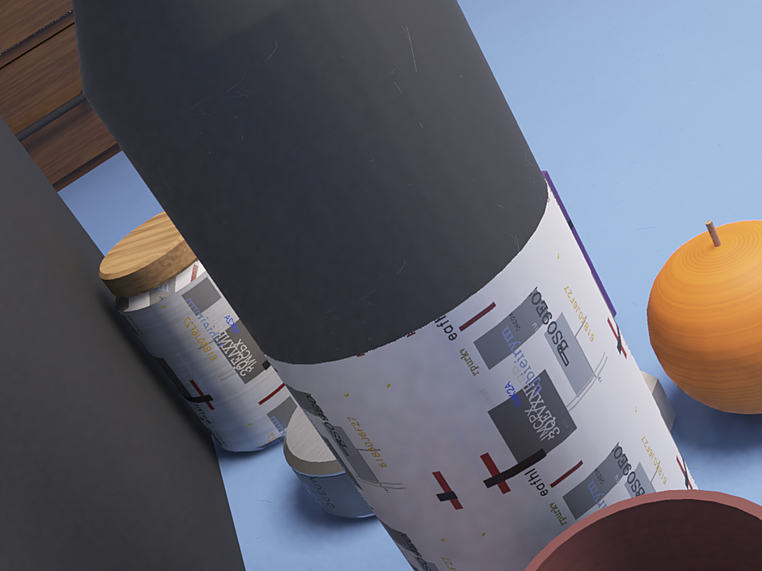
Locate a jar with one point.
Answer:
(196,337)

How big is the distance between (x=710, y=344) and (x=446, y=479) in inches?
5.49

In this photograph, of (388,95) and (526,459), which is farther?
(526,459)

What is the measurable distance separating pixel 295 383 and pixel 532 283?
0.212ft

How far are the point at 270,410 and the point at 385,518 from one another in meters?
0.252

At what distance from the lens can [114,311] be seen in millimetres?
534

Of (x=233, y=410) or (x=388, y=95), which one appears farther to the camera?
(x=233, y=410)

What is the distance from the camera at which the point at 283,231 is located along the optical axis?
22.2 centimetres

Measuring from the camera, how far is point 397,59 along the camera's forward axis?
21.4 cm

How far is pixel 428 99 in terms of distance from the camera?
0.219 m

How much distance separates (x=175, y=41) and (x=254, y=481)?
0.350m

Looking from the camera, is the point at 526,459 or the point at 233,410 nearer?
the point at 526,459

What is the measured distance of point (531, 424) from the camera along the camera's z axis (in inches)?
9.79

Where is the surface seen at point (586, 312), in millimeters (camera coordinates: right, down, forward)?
(52, 7, 258)

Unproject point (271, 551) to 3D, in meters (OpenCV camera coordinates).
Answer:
(-0.050, 0.121, 0.463)

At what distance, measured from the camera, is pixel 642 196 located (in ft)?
1.840

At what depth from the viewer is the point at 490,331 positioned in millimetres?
237

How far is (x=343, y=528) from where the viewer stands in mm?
450
